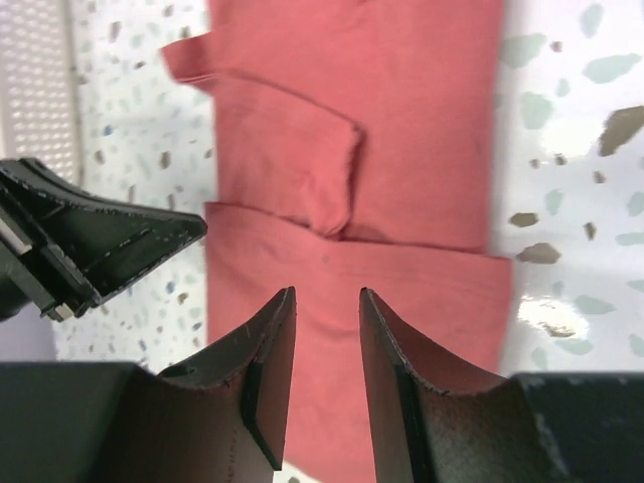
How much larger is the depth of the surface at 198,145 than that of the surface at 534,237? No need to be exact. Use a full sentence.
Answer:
From the camera, the surface at 198,145 is more distant than the surface at 534,237 by 141 mm.
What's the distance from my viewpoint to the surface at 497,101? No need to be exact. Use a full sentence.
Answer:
The image puts the surface at 497,101 at a depth of 212 mm.
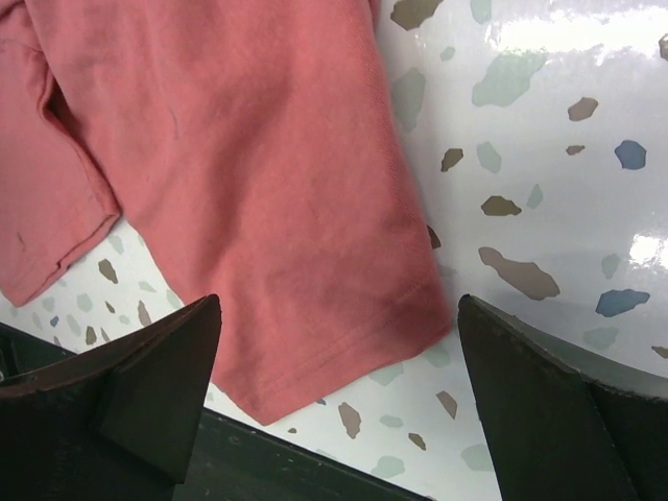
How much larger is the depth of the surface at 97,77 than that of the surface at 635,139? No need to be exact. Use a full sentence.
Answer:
From the camera, the surface at 97,77 is more distant than the surface at 635,139 by 73 mm.
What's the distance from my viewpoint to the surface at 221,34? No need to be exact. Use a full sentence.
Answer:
The image puts the surface at 221,34 at a depth of 161 mm.
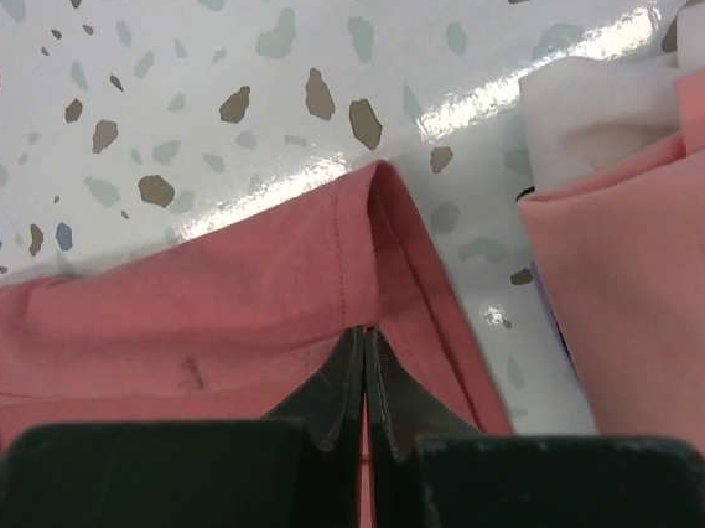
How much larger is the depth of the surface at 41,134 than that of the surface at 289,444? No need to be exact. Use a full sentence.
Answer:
From the camera, the surface at 41,134 is more distant than the surface at 289,444 by 223 mm.
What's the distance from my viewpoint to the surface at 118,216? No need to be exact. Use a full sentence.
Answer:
The image puts the surface at 118,216 at a depth of 256 mm.
